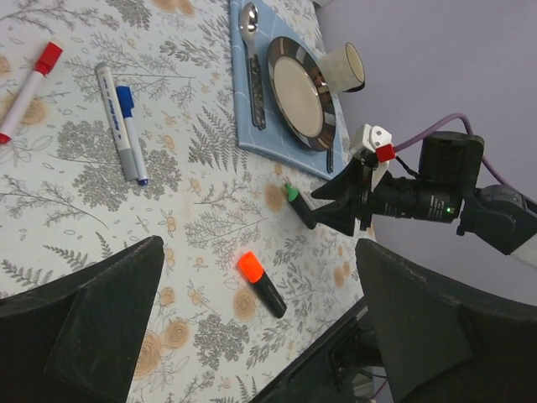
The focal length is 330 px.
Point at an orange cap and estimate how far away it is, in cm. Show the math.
Pixel: (248, 264)
Endpoints: (242, 256), (260, 279)
Span in pixels = √((260 − 242)² + (279 − 256)²) = 29 px
Physical span ≈ 3.7 cm
Depth = focal length × physical span ÷ span in pixels = 330 × 3.7 ÷ 29 = 42.1 cm
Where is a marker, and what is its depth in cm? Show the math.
Pixel: (123, 91)
Endpoints: (121, 83), (146, 185)
Span in pixels = √((146 − 121)² + (185 − 83)²) = 105 px
Physical span ≈ 10.8 cm
Depth = focal length × physical span ÷ span in pixels = 330 × 10.8 ÷ 105 = 33.9 cm
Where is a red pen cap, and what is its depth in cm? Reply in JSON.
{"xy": [53, 50], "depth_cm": 28.9}
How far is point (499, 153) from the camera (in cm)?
66.9
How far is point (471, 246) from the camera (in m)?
0.725
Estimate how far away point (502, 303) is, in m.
0.076
